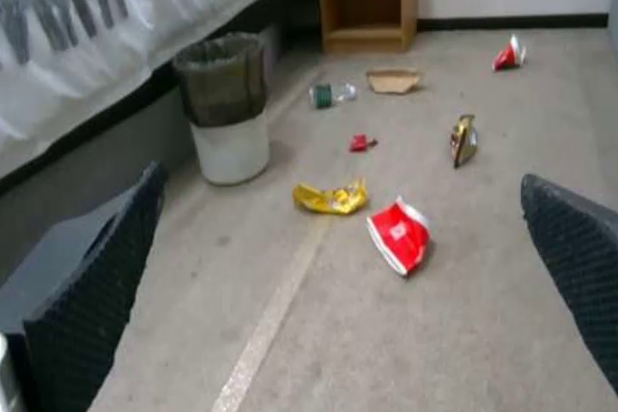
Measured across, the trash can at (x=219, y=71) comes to 20 cm.
